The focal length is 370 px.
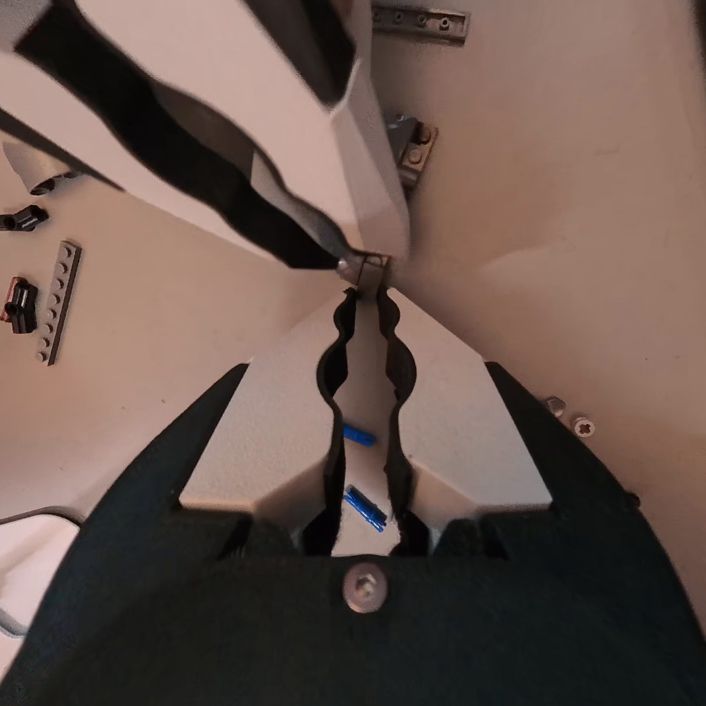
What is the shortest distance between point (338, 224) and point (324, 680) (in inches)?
3.30

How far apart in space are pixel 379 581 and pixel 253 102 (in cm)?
7.8

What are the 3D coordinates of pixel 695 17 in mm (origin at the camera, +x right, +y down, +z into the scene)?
(110, -108, 106)

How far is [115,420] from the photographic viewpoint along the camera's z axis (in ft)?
0.65

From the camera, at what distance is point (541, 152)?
0.413ft

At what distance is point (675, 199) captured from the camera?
12.1 cm

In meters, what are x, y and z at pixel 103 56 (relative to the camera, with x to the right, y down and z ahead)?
(-0.051, -0.061, 0.075)

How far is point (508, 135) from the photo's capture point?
0.415ft

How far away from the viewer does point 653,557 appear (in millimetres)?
56

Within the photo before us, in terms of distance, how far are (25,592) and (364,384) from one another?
25.3cm

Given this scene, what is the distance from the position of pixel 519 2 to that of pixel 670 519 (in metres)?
0.21

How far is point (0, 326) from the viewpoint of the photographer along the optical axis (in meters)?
0.20

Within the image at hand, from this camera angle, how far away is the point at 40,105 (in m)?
0.08

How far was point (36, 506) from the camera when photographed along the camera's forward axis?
22.6 cm

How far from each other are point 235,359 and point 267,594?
0.13 m

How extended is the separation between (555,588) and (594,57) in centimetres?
15.6

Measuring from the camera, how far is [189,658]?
0.05 metres

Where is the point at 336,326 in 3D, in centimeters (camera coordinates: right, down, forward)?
(-0.4, -0.8, 10.9)
